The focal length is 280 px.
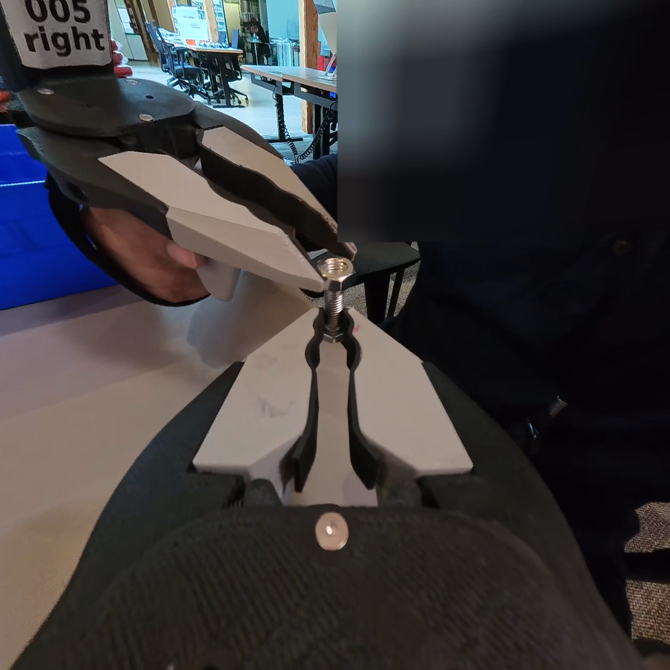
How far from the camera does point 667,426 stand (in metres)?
0.180

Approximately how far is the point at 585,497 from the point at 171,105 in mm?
403

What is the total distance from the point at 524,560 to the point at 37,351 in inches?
12.82

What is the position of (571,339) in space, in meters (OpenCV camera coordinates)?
(0.183, 0.003, 0.218)

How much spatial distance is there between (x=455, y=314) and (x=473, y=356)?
0.046 meters

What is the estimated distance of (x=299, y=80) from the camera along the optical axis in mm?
2104

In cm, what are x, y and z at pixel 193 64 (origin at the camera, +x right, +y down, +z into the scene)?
(-241.9, -460.8, 479.3)

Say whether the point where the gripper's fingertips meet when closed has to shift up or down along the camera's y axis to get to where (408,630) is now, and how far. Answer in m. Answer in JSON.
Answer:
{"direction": "down", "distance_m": 0.056}

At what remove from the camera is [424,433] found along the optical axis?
72 millimetres

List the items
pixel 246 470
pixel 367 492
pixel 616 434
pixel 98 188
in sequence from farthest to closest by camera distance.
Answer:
pixel 616 434 > pixel 367 492 > pixel 98 188 > pixel 246 470

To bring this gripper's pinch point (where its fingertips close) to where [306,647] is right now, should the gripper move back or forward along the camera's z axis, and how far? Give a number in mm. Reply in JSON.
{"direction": "back", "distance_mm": 114}

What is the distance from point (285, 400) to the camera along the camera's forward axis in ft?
0.266

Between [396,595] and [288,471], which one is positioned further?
[288,471]

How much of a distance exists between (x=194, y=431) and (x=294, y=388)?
2.8cm

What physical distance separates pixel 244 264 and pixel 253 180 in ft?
0.160

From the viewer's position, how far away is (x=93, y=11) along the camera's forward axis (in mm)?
125

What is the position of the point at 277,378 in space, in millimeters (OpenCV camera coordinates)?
(-18, 14, 89)

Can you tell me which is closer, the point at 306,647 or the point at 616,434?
the point at 306,647

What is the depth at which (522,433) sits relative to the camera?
242mm

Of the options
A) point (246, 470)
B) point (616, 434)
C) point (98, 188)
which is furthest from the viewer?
point (616, 434)

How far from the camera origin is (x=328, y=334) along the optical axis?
136 millimetres

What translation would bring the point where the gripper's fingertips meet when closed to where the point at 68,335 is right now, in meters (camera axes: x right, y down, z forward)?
(-0.227, 0.015, 0.087)

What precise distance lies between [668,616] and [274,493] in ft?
3.926

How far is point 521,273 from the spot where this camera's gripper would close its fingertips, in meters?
0.184

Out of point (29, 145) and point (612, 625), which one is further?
point (29, 145)

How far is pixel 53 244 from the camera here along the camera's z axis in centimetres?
23.7

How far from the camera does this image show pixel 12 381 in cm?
20.7
